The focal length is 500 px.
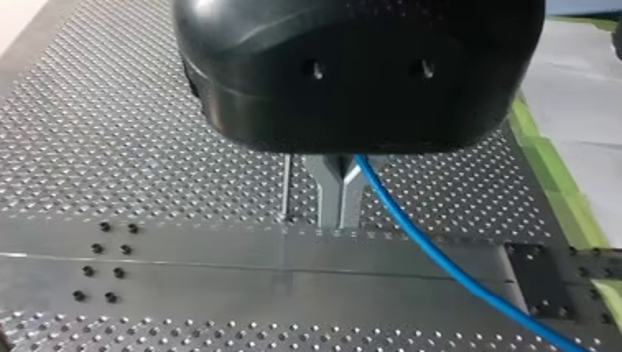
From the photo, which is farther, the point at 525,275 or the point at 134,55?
the point at 134,55

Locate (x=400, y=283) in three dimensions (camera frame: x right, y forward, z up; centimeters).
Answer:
(9.5, 52.5, -11.4)

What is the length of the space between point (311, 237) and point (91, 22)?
61.5cm

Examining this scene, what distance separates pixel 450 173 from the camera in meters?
0.67

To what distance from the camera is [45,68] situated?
77.0 centimetres

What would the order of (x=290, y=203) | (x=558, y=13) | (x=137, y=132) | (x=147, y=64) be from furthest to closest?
(x=558, y=13), (x=147, y=64), (x=137, y=132), (x=290, y=203)

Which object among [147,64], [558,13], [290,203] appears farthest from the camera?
[558,13]

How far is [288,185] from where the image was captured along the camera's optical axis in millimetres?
549

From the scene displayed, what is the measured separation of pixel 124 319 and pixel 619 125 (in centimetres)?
76.2

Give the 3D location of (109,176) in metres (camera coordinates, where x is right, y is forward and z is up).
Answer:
(-0.245, 0.606, -0.001)

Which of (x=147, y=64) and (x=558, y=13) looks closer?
(x=147, y=64)

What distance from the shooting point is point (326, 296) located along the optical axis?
50.4 cm

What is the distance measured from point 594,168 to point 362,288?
40.6 cm

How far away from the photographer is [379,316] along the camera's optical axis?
0.49 meters

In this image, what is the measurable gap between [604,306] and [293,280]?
1.069 feet

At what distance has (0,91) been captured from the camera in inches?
28.21

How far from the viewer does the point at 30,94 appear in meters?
0.72

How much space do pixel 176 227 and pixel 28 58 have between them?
0.45 meters

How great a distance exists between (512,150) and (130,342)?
55.5 cm

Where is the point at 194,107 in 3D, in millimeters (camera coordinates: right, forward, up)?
(-169, 727, 99)

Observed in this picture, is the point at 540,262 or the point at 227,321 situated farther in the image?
the point at 540,262

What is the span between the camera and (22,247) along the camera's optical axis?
0.52 m

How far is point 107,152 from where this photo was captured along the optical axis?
640mm
